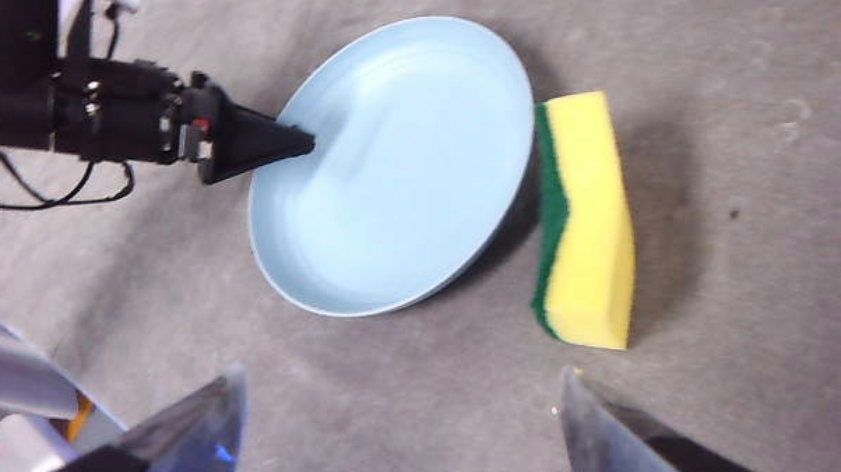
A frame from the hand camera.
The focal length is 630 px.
How distant is the sponge at pixel (x=581, y=302) from the gripper fingertips? Roughly is fine. Tell me briefly. -> It measures 0.13 meters.
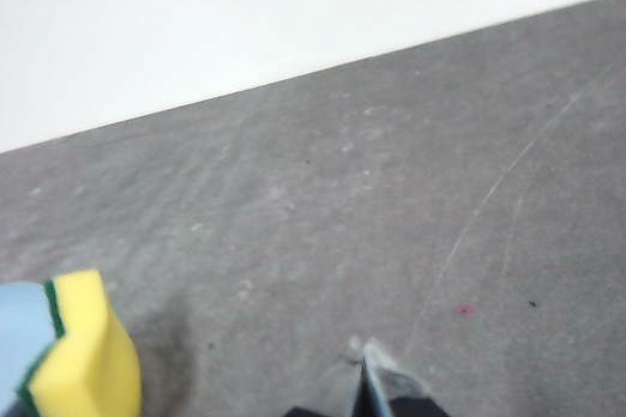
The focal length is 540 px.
How distant is the sponge at pixel (x=82, y=391) from the gripper fingertips? Roughly is fine. Tell me briefly. -> It measures 0.18 meters.
